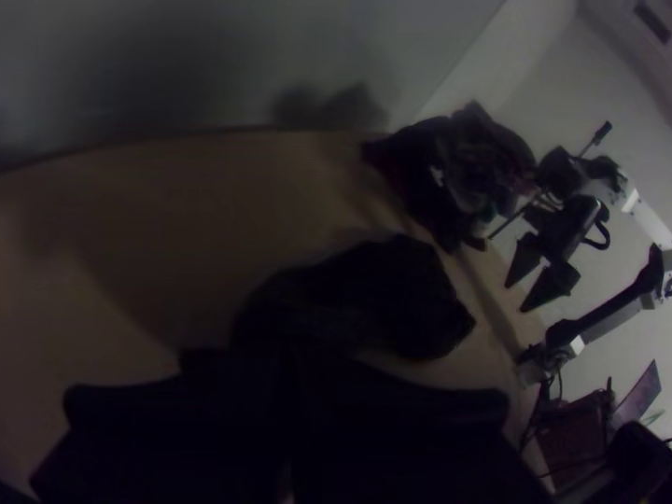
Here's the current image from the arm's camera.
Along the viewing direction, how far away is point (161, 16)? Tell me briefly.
33.3 cm, roughly.
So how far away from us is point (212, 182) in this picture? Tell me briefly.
41.9 cm or so.
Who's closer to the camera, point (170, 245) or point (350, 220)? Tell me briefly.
Point (170, 245) is nearer.
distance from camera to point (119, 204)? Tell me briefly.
It's roughly 31.8 cm from the lens.
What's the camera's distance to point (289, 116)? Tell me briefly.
Close to 74.4 cm.
